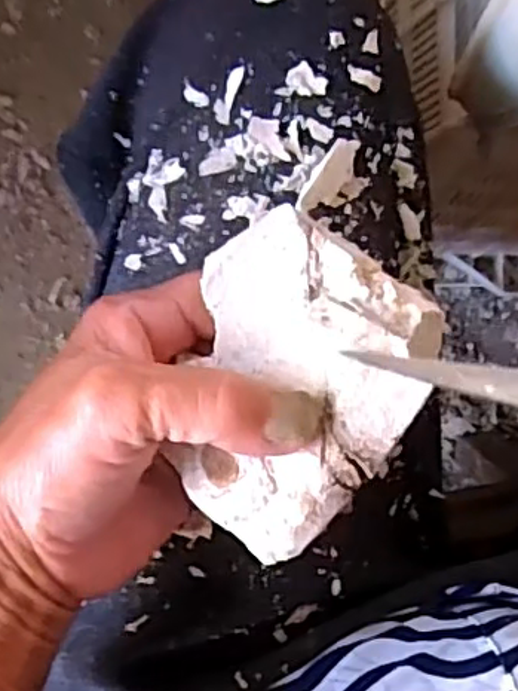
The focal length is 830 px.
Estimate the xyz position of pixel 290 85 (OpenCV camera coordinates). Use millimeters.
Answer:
(10, -84, 272)

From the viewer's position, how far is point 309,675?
288mm

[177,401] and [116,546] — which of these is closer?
[177,401]

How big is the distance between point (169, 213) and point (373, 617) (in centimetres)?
17.0

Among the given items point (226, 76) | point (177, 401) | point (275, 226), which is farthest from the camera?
point (226, 76)

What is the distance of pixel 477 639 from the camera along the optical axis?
288 millimetres

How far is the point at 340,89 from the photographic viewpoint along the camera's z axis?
27.6 cm

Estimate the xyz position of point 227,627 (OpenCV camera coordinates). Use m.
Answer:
(-0.011, 0.099, 0.289)

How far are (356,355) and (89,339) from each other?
0.080 m

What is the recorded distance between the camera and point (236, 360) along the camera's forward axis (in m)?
0.251

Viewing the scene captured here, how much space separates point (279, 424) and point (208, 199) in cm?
9.1

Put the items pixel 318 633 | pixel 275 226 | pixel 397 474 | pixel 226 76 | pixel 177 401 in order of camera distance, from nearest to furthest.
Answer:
pixel 177 401
pixel 275 226
pixel 226 76
pixel 318 633
pixel 397 474

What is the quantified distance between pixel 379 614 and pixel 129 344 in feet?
0.503

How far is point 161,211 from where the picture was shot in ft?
0.940

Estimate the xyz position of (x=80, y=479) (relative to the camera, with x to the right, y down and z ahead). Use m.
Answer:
(-0.047, 0.036, 0.222)

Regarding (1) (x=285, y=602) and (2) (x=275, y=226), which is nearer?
(2) (x=275, y=226)

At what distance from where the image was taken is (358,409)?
0.763 feet

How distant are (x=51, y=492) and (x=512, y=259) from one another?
0.564 metres

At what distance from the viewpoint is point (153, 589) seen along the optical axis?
29.9 centimetres

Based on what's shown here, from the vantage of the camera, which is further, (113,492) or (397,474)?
(397,474)

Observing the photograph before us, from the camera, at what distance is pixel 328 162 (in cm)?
27.5

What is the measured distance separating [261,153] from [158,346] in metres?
0.072

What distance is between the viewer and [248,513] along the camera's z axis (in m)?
0.240
